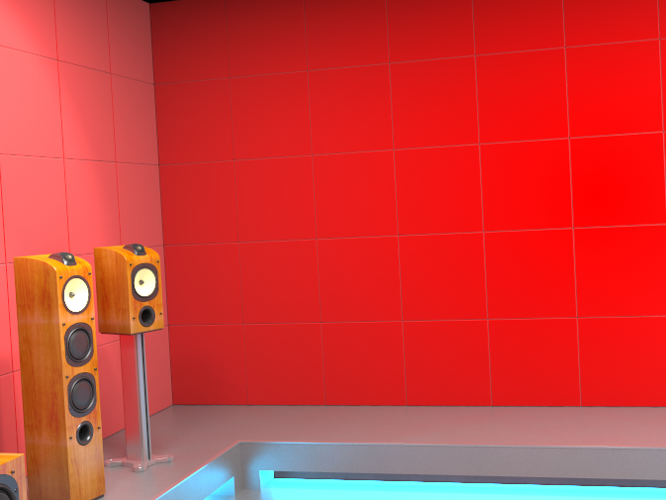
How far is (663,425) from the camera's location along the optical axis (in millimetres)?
4355

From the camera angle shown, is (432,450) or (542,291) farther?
(542,291)

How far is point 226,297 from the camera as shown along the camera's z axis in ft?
17.8

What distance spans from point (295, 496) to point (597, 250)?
6.83ft

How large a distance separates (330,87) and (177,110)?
986mm

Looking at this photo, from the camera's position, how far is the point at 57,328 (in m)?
3.63

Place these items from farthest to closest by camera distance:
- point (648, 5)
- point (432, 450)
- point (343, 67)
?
point (343, 67) → point (648, 5) → point (432, 450)

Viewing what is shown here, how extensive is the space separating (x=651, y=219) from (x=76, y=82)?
3161 millimetres

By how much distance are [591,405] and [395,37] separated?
2365mm

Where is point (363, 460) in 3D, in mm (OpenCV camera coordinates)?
(155, 1051, 4400)

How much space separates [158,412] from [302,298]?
1.11 meters

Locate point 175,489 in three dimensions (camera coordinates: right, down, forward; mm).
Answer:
(-685, 1047, 3910)

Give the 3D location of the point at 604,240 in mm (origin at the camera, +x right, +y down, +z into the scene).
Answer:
(1494, -54, 4759)

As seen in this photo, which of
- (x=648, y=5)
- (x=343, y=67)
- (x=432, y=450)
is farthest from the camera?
(x=343, y=67)

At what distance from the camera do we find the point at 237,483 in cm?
455

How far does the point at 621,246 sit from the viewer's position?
473 cm

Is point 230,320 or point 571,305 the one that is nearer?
point 571,305

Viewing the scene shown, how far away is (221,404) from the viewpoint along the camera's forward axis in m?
5.49

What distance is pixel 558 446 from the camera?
13.5 ft

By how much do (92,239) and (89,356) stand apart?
1.17 m

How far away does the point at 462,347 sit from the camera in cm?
502

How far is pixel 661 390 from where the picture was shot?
4.72 metres

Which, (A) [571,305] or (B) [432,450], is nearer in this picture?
(B) [432,450]
